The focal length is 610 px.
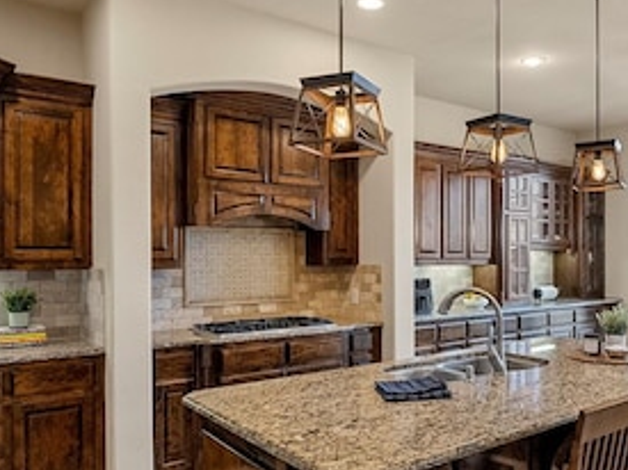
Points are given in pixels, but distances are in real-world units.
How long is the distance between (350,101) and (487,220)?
13.1 feet

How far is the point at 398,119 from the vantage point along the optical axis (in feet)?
14.6

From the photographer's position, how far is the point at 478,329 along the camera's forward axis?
528cm

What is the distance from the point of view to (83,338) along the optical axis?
398 centimetres

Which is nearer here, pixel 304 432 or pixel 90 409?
pixel 304 432

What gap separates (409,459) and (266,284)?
3.34m

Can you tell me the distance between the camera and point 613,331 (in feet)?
9.50

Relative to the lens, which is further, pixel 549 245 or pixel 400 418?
pixel 549 245

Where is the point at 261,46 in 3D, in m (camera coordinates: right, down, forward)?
(-0.29, -1.17, 3.97)

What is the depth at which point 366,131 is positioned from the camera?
2208 millimetres

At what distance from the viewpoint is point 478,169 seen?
5.72m

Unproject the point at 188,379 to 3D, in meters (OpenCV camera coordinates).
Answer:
(-0.72, 0.89, 3.83)

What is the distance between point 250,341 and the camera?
3.89 meters

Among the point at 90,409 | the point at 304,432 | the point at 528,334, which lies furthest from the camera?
the point at 528,334

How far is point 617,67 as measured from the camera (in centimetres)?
467

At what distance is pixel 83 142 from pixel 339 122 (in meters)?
2.16

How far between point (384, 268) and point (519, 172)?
2141mm

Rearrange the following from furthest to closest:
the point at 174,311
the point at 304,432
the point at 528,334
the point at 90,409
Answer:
the point at 528,334, the point at 174,311, the point at 90,409, the point at 304,432

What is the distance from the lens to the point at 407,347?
4.44 m

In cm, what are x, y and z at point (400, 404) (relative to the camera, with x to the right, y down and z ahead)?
(30, 57, 201)

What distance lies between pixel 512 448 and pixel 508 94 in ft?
14.0

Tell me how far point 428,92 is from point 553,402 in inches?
166

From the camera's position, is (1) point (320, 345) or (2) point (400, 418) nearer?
(2) point (400, 418)
